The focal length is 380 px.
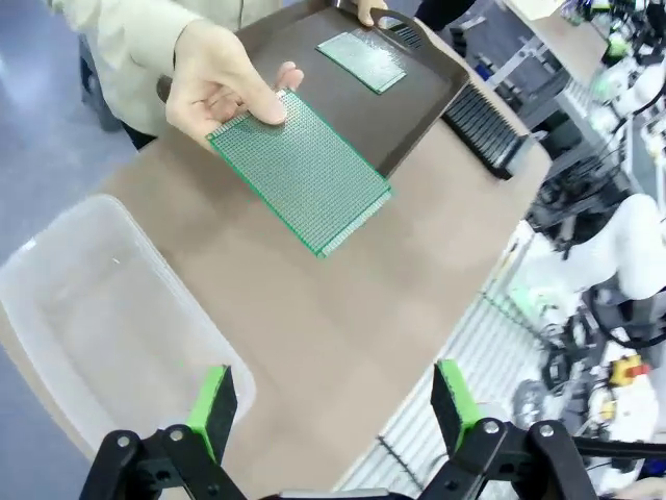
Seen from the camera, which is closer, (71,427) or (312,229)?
(312,229)

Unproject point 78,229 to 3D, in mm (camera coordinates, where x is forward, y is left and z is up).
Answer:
(417, 338, 33)

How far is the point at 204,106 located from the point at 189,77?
28 millimetres

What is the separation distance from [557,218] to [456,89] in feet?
5.916

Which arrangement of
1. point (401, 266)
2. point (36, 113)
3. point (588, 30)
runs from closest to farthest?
point (401, 266) → point (36, 113) → point (588, 30)

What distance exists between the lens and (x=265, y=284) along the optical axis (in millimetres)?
551

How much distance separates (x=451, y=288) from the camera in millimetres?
671

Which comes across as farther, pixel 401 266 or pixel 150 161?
pixel 401 266

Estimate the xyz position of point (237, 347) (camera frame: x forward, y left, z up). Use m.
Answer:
(0.511, 0.136, -0.132)

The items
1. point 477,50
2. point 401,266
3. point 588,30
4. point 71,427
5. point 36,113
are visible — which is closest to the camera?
point 71,427

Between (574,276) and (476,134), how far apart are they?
1.391 feet

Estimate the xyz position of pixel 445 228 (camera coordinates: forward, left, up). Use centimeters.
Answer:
(70.4, -21.7, 5.0)

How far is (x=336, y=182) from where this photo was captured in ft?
0.919

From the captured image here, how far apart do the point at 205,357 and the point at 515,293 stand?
770 mm

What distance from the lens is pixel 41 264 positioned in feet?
1.282

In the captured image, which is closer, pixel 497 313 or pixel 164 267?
pixel 164 267

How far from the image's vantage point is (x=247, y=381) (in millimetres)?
408

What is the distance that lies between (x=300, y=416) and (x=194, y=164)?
422mm

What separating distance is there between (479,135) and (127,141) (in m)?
1.357

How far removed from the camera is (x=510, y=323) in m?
0.882

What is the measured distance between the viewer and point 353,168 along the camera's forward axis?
0.287 m

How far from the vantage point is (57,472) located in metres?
0.907

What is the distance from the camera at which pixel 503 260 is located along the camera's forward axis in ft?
3.049
